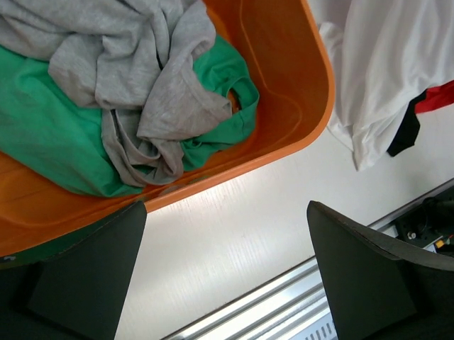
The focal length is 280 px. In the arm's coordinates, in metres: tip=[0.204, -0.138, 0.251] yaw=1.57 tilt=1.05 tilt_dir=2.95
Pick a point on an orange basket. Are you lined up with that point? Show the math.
Orange basket: pixel (274, 35)
Spot straight below the gripper: (172, 209)
Error right in the image ~ 0.100 m
Error up in the image ~ 0.205 m
Image right, in the arm's axes = (cos(yaw), sin(yaw)) = (cos(1.57), sin(1.57)) = (0.001, 1.000)
Image up, in the arm's axes = (-sin(yaw), cos(yaw)) = (-1.000, 0.001)
Move = error right * image right + error up * image up = 0.100 * (0.001, 1.000) + 0.205 * (-1.000, 0.001) = (-0.205, 0.100) m
Target = tip + move = (0.204, -0.138) + (-0.205, 0.100) = (-0.001, -0.038) m
Distance to move = sqrt((-0.205)**2 + 0.100**2) = 0.228 m
Lined up (within 0.02 m)? 0.228 >= 0.02, so no
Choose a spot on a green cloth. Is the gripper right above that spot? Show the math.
Green cloth: pixel (51, 134)
Spot straight below the gripper: (172, 209)
Error right in the image ~ -0.130 m
Error up in the image ~ 0.072 m
Image right, in the arm's axes = (cos(yaw), sin(yaw)) = (cos(1.57), sin(1.57)) = (0.001, 1.000)
Image up, in the arm's axes = (-sin(yaw), cos(yaw)) = (-1.000, 0.001)
Move = error right * image right + error up * image up = -0.130 * (0.001, 1.000) + 0.072 * (-1.000, 0.001) = (-0.072, -0.130) m
Target = tip + move = (0.204, -0.138) + (-0.072, -0.130) = (0.132, -0.268) m
Distance to move = sqrt((-0.072)**2 + (-0.130)**2) = 0.149 m
Lined up (within 0.02 m)? 0.149 >= 0.02, so no
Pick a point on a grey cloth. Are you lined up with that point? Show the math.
Grey cloth: pixel (120, 56)
Spot straight below the gripper: (172, 209)
Error right in the image ~ -0.067 m
Error up in the image ~ 0.140 m
Image right, in the arm's axes = (cos(yaw), sin(yaw)) = (cos(1.57), sin(1.57)) = (0.001, 1.000)
Image up, in the arm's axes = (-sin(yaw), cos(yaw)) = (-1.000, 0.001)
Move = error right * image right + error up * image up = -0.067 * (0.001, 1.000) + 0.140 * (-1.000, 0.001) = (-0.140, -0.067) m
Target = tip + move = (0.204, -0.138) + (-0.140, -0.067) = (0.064, -0.205) m
Distance to move = sqrt((-0.140)**2 + (-0.067)**2) = 0.155 m
Lined up (within 0.02 m)? 0.155 >= 0.02, so no
